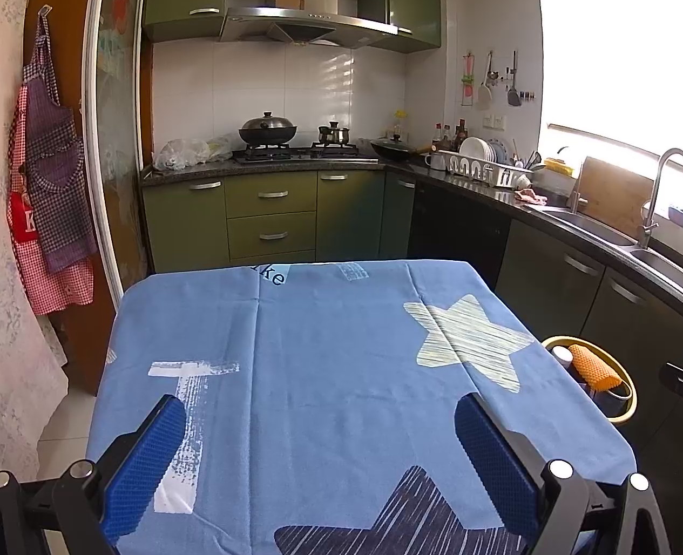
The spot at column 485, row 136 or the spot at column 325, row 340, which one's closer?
spot at column 325, row 340
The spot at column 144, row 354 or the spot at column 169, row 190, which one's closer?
spot at column 144, row 354
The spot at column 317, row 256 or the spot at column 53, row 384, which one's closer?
spot at column 53, row 384
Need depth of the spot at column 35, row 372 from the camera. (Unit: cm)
64.2
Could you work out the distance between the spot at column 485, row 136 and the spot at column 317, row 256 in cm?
119.7
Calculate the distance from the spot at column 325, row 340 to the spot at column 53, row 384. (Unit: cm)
96.9
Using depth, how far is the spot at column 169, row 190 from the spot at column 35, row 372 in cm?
98.8
